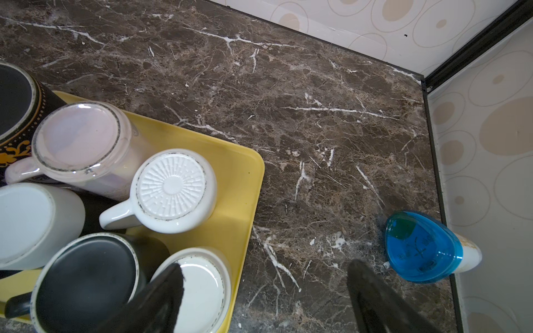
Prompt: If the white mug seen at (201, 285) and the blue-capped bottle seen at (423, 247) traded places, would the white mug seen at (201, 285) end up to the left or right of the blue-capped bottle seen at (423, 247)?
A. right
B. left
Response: A

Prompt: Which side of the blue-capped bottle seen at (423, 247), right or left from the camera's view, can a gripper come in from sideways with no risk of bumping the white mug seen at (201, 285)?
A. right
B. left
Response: A

